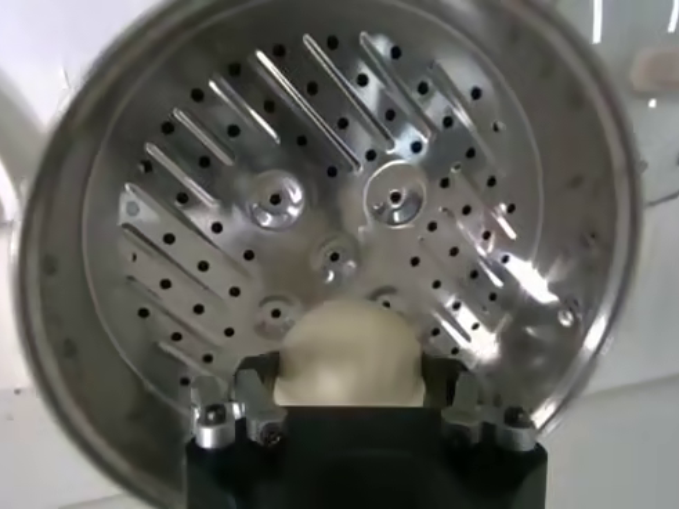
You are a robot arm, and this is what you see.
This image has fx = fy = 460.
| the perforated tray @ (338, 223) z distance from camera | 27 centimeters |
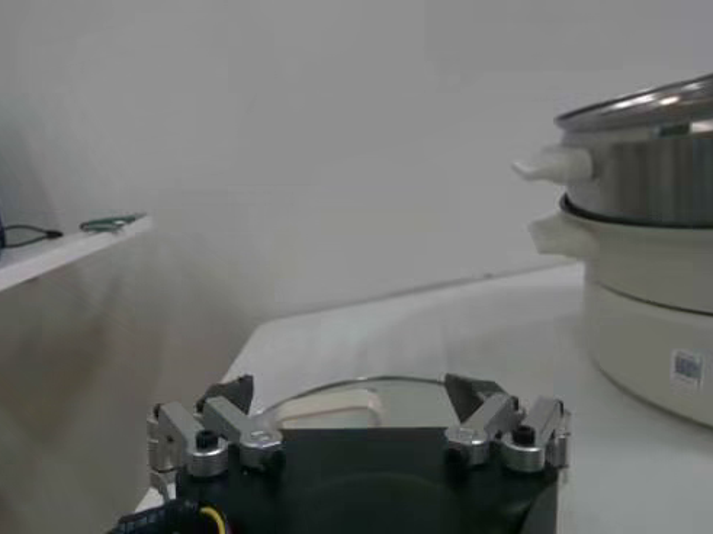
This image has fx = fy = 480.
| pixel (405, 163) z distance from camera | 70 centimeters |
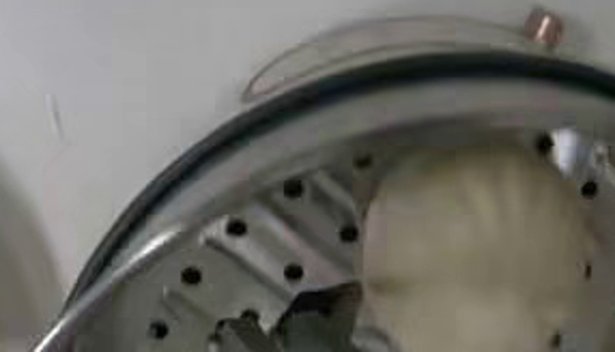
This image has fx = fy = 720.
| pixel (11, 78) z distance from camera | 38 centimeters |
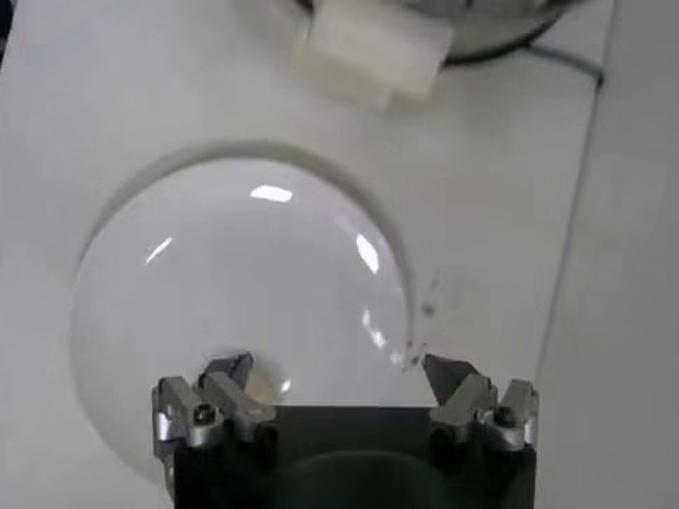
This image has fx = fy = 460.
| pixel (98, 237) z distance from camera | 38 centimeters |
